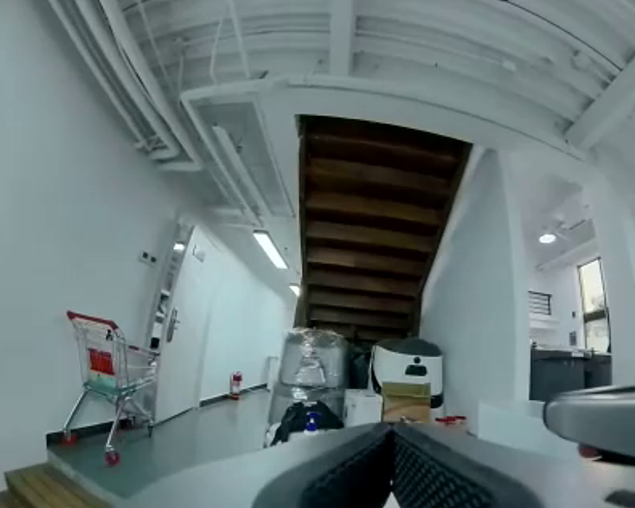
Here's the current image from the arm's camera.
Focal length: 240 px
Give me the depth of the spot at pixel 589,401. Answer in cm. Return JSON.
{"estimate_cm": 5.7}

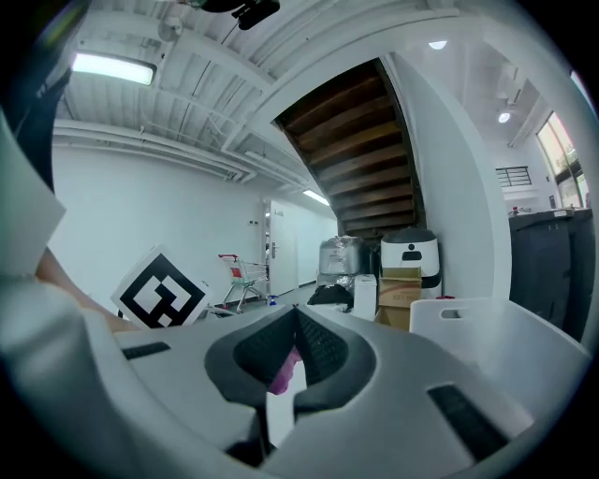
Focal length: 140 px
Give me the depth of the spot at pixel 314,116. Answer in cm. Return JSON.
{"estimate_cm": 128.7}

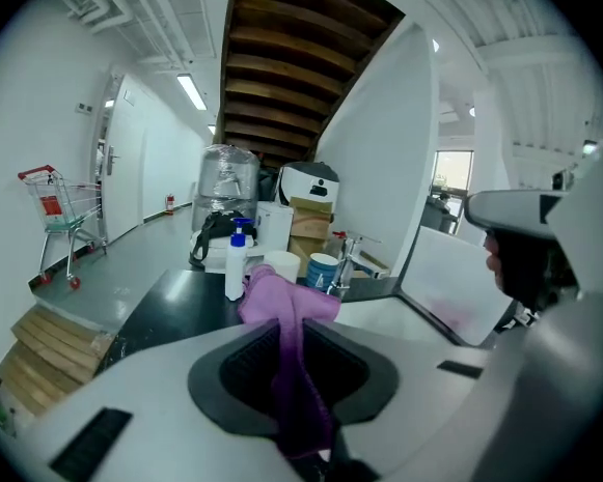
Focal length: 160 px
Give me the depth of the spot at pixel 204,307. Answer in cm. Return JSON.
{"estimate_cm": 26.1}

